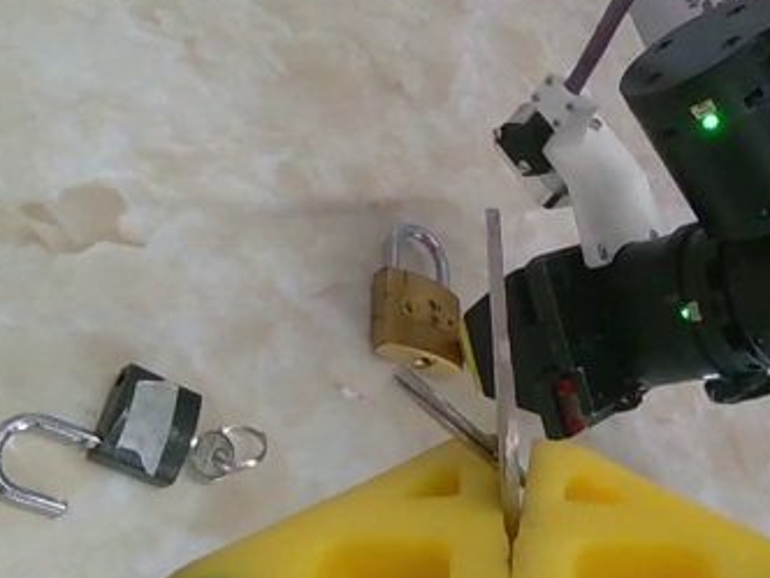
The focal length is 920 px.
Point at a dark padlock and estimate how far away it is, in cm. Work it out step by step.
Location: (147, 418)
Endpoints: (127, 472), (166, 381)
Apparent size = sqrt((166 - 127)^2 + (472 - 381)^2) = 99 px
Real size ≈ 3.1 cm
Depth = focal length * real size / apparent size = 920 * 3.1 / 99 = 28.8 cm
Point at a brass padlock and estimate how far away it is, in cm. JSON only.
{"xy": [416, 307], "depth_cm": 41.9}
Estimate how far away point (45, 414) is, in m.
0.283
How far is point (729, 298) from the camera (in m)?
0.311
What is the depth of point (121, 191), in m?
0.345
